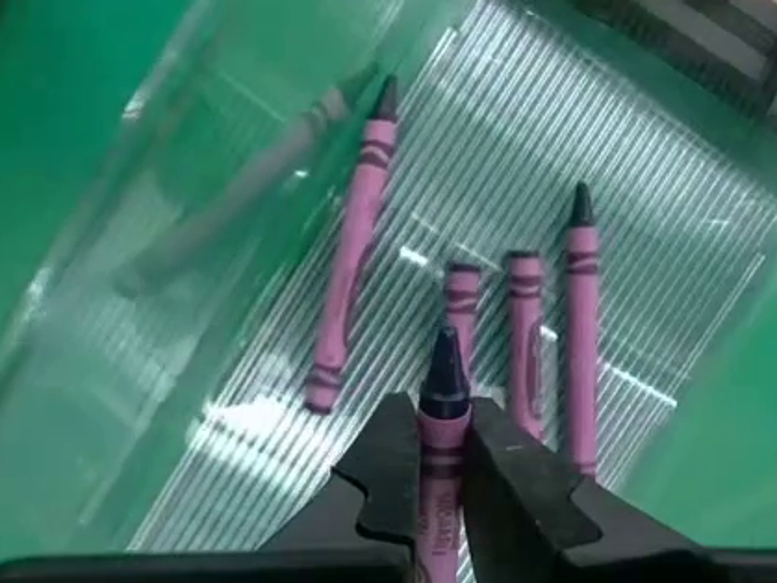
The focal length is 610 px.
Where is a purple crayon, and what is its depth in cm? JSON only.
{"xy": [325, 379], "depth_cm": 16.8}
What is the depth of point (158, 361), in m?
0.173
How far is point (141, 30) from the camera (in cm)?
16.1
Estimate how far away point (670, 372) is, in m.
0.183
